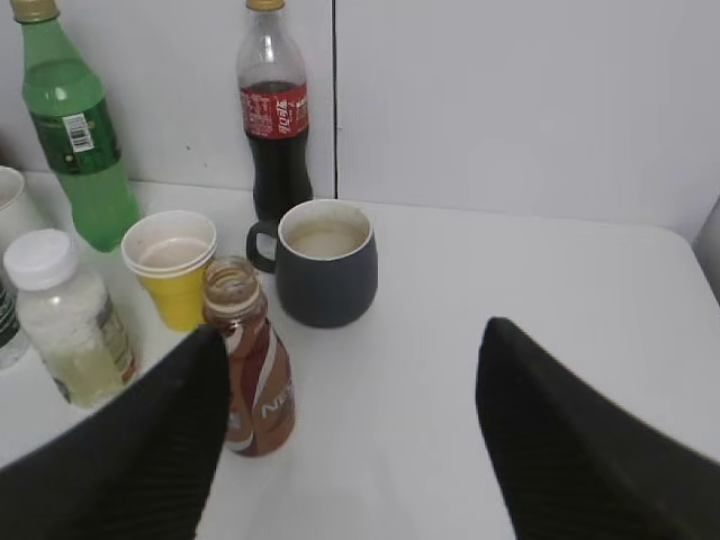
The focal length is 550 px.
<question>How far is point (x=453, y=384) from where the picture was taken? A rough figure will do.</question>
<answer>Depth: 0.44 meters.</answer>
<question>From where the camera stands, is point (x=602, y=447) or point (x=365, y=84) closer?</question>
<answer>It's point (x=602, y=447).</answer>
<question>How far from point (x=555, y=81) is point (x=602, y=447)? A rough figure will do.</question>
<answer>The distance is about 0.48 meters.</answer>
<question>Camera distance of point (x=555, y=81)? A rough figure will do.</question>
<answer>I'd say 0.50 meters.</answer>
